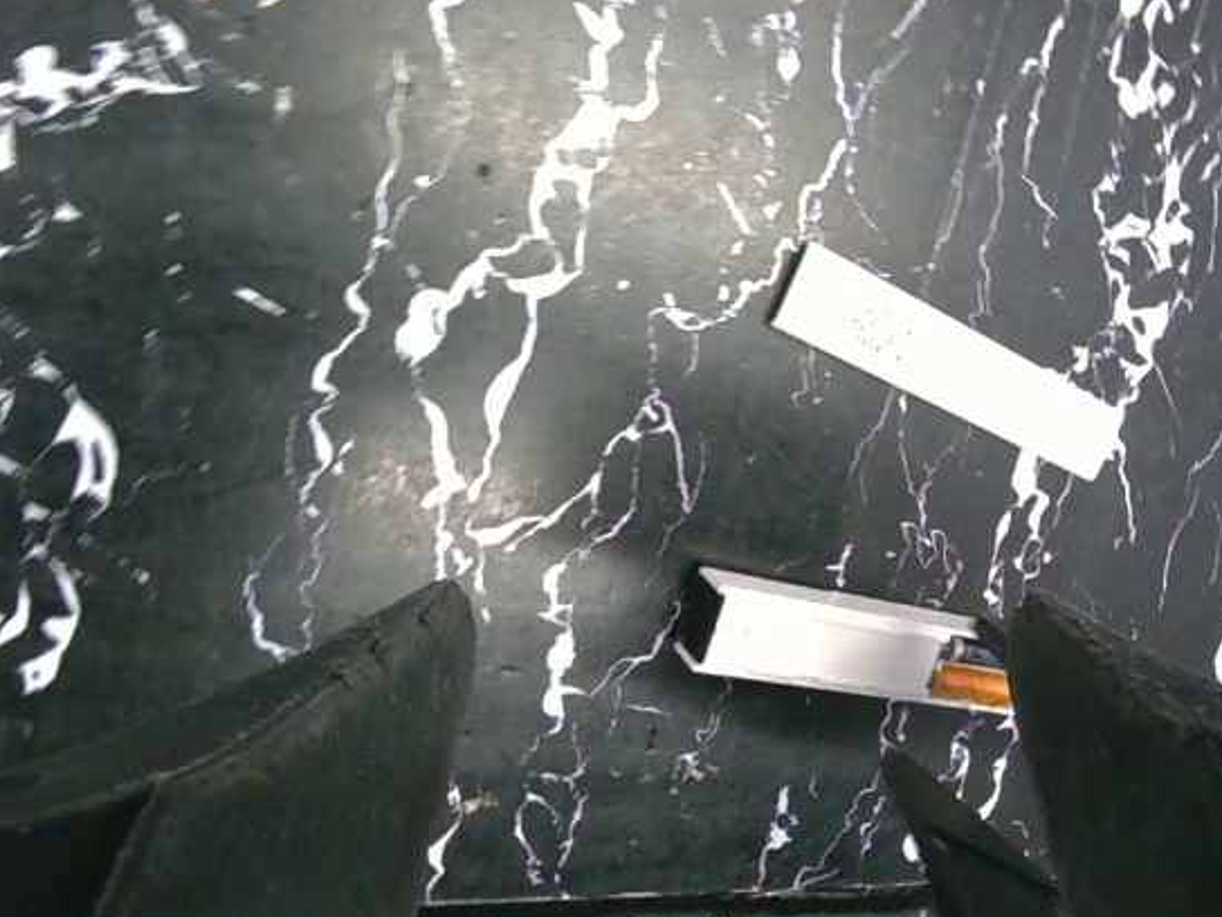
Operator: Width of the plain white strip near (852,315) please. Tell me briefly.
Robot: About 1.1 inches across.
